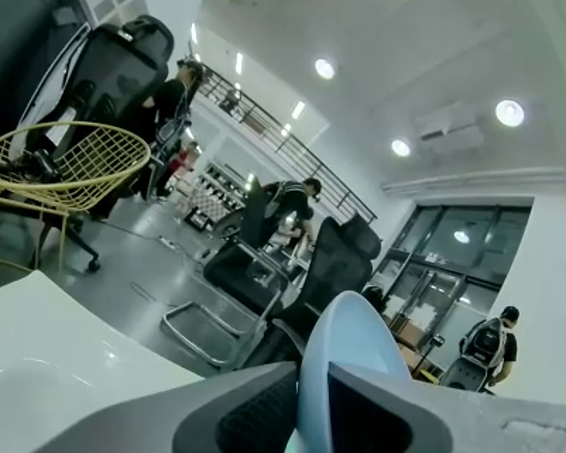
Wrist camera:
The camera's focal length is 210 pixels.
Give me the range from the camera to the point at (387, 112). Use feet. Approx. 16.2 ft.
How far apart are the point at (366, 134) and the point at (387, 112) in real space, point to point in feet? Approx. 3.1 ft.
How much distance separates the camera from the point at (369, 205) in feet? Approx. 20.3 ft.
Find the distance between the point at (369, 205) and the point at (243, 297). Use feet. Approx. 19.6 ft.
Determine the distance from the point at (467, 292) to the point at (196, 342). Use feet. Approx. 13.7 ft.
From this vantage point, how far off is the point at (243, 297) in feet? Approx. 3.3 ft.
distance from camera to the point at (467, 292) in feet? Approx. 9.3 ft.
